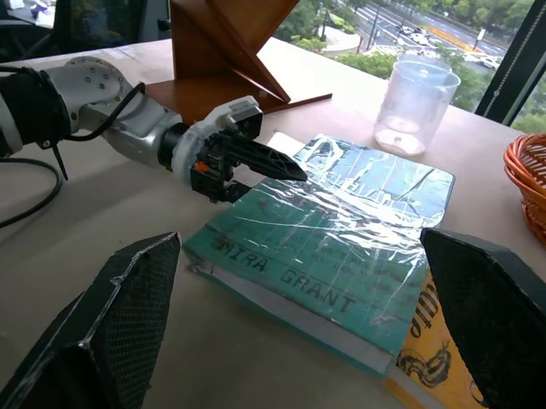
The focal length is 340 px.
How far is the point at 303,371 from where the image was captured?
208 millimetres

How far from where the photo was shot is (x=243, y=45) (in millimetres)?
431

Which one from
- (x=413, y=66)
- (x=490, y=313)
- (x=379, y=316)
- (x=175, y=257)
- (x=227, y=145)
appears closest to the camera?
(x=490, y=313)

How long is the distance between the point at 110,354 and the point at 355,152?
0.382 m

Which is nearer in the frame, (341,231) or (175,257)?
(175,257)

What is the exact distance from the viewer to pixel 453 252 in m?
0.085

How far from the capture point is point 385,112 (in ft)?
1.471

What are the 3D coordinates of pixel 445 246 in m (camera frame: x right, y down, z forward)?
(0.047, 0.011, 0.089)

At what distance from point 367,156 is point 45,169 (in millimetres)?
352

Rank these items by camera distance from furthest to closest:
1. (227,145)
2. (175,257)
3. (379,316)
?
1. (227,145)
2. (379,316)
3. (175,257)

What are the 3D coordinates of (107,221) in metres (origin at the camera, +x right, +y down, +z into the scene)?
(-0.146, 0.015, 0.304)

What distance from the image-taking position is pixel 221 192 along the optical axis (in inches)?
11.21

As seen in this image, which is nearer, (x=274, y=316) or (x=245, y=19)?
(x=274, y=316)

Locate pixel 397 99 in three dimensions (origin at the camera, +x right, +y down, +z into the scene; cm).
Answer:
(16.2, -13.2, 42.2)

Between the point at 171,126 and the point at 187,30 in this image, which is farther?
the point at 187,30

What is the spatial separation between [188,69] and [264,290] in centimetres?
43.5

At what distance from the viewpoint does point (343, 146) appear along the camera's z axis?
0.418 meters

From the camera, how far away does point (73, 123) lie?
0.946 feet

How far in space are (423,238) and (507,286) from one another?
0.116 feet

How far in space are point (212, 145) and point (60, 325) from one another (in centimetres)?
23.2

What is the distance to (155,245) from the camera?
0.085 metres

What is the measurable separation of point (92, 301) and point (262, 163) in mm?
215

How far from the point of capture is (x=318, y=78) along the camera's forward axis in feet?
2.172
